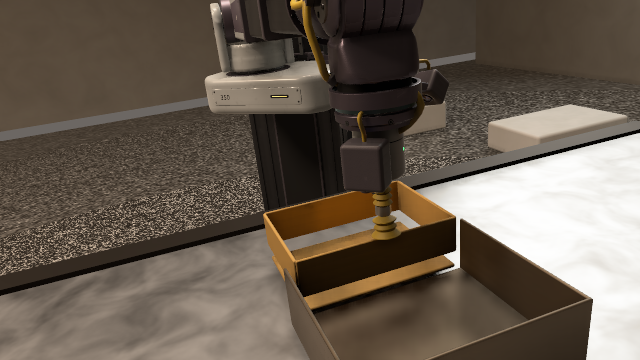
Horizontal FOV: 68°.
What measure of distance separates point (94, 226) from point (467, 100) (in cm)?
338.8

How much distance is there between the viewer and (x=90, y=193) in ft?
10.444

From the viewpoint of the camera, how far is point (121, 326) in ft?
1.390

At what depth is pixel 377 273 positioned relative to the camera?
0.409 m

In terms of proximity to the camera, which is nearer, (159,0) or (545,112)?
(545,112)

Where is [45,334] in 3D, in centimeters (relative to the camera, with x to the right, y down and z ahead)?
(-24.6, 13.8, 42.5)

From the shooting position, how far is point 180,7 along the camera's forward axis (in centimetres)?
580.4

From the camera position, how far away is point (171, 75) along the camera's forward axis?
6006 millimetres

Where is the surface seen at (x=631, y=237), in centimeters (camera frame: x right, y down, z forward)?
(30.8, 5.7, 46.9)

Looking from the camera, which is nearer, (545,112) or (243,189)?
(243,189)

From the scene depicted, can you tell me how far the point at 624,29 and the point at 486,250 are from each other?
16.295 feet

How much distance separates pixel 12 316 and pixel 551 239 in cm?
53.8

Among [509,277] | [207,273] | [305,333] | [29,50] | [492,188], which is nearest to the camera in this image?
[305,333]

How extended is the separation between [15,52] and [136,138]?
2176 mm

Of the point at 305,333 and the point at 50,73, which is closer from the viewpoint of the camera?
the point at 305,333

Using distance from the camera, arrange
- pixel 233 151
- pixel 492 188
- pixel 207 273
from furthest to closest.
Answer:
pixel 233 151 > pixel 492 188 > pixel 207 273

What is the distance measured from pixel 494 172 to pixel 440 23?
22.933 ft

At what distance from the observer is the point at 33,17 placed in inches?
209.61

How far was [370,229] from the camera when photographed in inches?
20.44

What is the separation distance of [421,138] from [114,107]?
161.82 inches

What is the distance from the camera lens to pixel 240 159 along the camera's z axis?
353.0cm

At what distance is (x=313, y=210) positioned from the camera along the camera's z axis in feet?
1.602

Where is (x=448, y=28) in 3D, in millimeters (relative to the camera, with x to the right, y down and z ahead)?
(1936, -2283, 7142)
